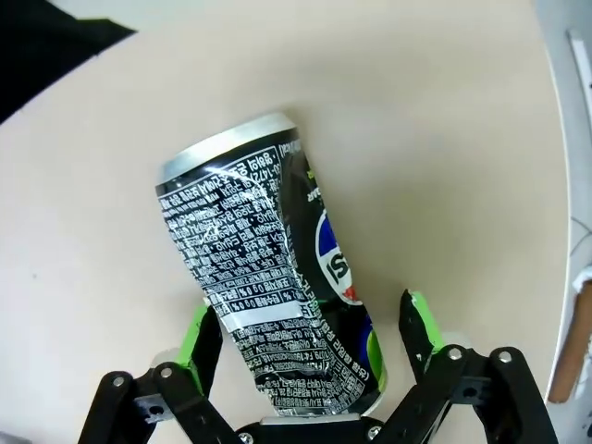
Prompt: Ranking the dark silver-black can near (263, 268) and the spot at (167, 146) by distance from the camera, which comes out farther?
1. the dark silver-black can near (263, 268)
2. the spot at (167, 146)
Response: 2. the spot at (167, 146)

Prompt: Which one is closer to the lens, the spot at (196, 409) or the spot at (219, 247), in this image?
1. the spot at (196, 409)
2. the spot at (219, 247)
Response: 1. the spot at (196, 409)

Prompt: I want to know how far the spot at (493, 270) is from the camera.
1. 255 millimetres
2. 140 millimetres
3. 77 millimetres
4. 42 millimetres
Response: 2. 140 millimetres

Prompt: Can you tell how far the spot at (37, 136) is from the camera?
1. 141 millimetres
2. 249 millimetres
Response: 1. 141 millimetres

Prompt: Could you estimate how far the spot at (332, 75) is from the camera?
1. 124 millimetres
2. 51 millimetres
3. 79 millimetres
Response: 1. 124 millimetres

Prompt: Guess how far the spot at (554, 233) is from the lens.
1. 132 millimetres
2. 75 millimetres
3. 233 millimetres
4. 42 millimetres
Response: 1. 132 millimetres

